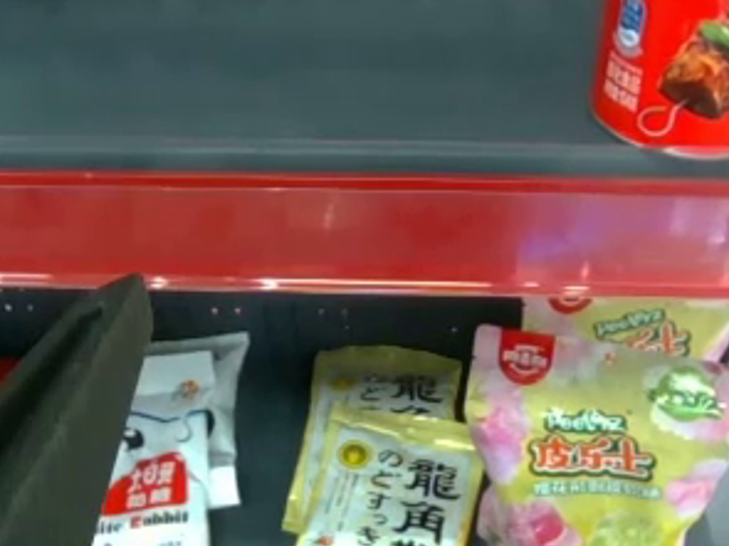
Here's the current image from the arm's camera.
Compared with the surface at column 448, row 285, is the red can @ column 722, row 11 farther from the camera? nope
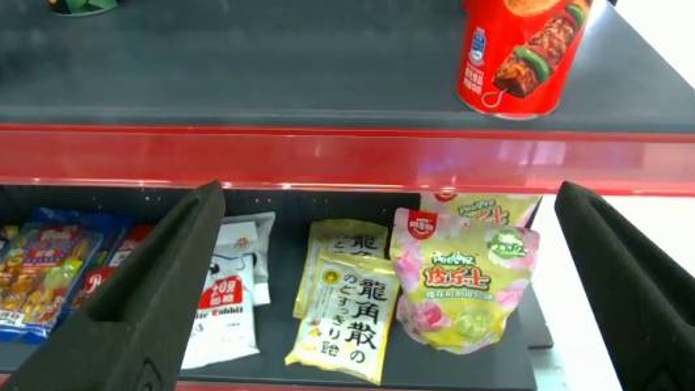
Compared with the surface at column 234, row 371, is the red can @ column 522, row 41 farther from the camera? nope
